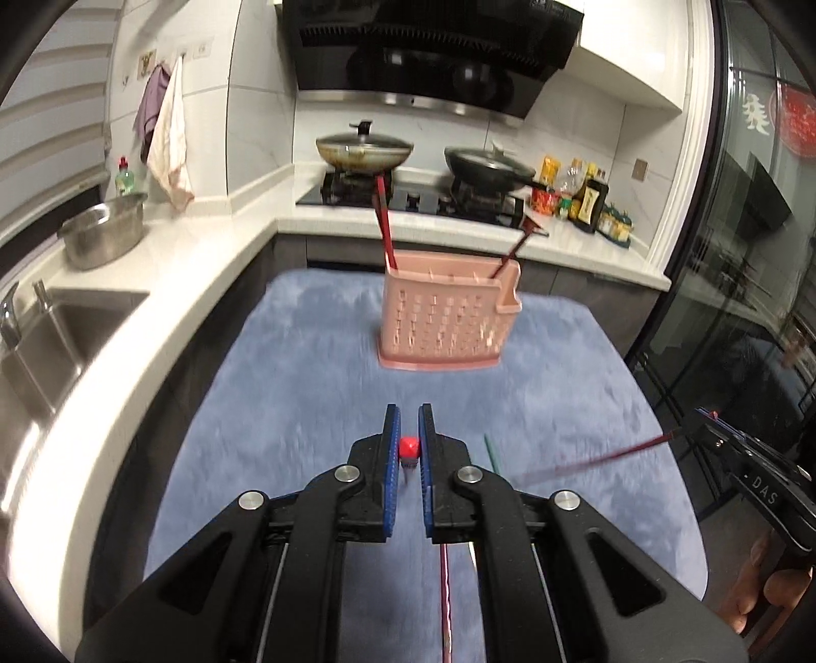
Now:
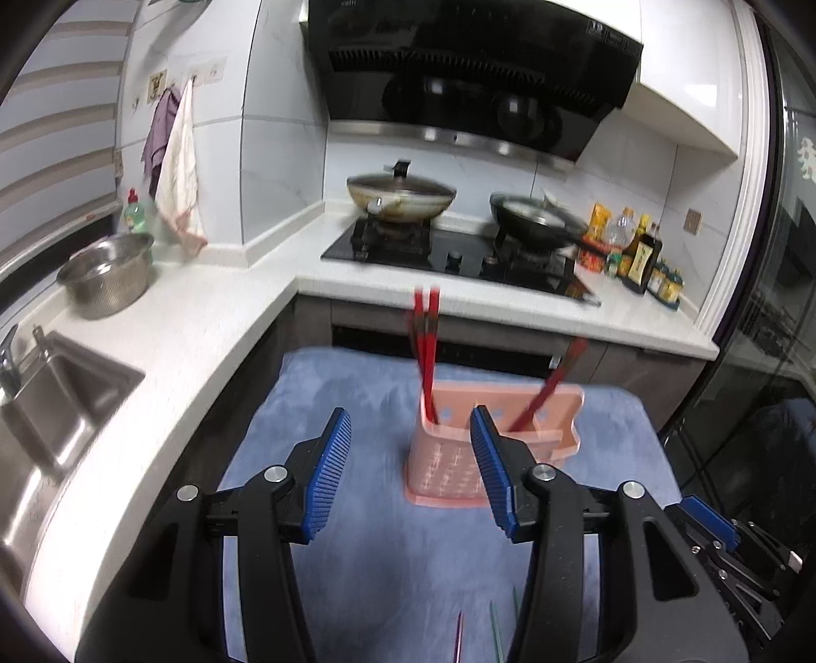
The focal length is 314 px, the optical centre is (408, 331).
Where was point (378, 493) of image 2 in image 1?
[356, 361]
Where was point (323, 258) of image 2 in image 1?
[297, 204]
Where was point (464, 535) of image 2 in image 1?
[433, 391]
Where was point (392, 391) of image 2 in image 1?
[364, 293]
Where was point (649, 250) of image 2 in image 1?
[596, 193]
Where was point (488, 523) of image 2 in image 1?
[453, 383]
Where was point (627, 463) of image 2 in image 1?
[578, 349]
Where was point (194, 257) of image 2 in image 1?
[181, 212]
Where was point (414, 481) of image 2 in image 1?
[386, 343]
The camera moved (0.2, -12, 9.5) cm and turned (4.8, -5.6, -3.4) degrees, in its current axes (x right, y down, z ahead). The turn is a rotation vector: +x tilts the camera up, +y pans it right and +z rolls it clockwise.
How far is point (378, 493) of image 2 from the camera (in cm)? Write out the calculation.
Same point in image 1: (356, 361)
Lens distortion: too large to triangulate
Estimated depth ≈ 34.2 cm
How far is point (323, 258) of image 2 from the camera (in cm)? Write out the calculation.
Same point in image 1: (297, 204)
Lens distortion: too large to triangulate
Estimated depth ≈ 74.5 cm
